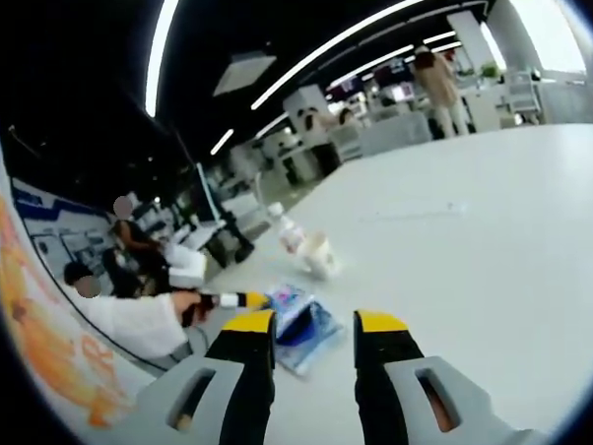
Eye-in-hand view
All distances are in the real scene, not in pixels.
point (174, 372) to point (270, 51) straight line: 3.82 m.
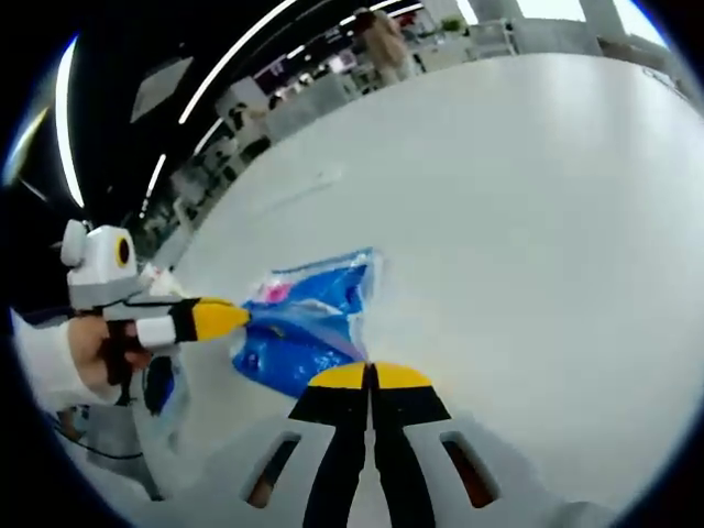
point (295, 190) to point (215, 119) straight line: 4.82 m.
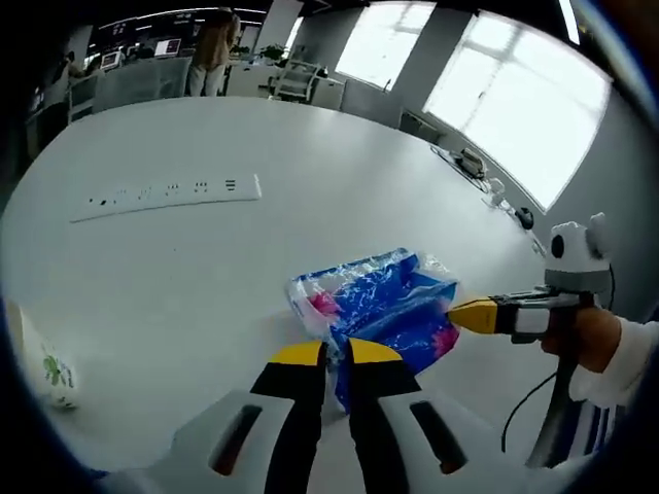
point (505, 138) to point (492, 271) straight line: 1.96 m.
